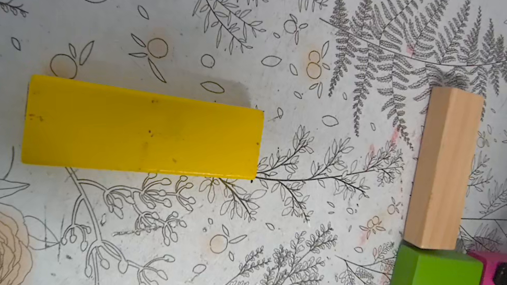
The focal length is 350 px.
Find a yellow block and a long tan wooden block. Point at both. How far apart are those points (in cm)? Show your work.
Yellow block: at (91, 126), depth ≈ 12.8 cm
Long tan wooden block: at (446, 154), depth ≈ 20.1 cm
Gap in the image plane ≈ 17.1 cm
Depth gap = 20.1 − 12.8 = 7.3 cm
Straight-line distance = √(gap in the image plane² + depth gap²) = √(17.1² + 7.3²) = 18.6 cm
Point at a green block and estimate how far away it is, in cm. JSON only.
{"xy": [436, 277], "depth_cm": 20.6}
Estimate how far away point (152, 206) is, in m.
0.15
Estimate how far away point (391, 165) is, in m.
0.20
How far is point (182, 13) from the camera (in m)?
0.15
